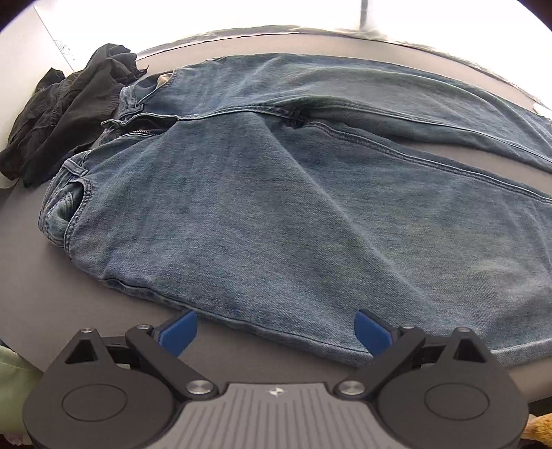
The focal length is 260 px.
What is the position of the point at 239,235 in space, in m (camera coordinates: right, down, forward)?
(-0.028, -0.013, 0.202)

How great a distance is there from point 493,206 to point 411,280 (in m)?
0.16

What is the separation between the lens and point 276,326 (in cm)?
17.4

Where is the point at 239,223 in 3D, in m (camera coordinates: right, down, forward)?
(-0.028, -0.022, 0.206)

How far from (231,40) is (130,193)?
51.9cm

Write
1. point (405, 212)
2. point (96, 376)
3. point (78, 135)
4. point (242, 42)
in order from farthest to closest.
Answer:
1. point (242, 42)
2. point (78, 135)
3. point (405, 212)
4. point (96, 376)

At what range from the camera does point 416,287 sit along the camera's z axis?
184 mm

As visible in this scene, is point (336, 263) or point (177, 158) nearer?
point (336, 263)

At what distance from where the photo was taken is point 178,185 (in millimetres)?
226

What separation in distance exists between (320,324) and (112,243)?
0.19 meters

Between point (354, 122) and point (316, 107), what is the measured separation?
0.145 ft

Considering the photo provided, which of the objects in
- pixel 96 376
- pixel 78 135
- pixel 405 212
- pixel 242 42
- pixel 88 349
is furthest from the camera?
pixel 242 42

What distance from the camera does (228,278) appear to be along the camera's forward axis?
18.7 cm

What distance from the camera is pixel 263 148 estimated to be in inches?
8.68

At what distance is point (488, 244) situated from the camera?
194mm

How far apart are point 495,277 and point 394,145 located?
176mm

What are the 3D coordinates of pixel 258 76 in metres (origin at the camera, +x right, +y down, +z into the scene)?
(-0.022, -0.238, 0.293)

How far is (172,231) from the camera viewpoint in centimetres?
20.4

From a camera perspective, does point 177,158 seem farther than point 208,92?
No

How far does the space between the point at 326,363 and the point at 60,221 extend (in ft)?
0.89

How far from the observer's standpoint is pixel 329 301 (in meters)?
0.18

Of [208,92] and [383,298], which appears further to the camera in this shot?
[208,92]

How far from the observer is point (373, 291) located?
181 millimetres
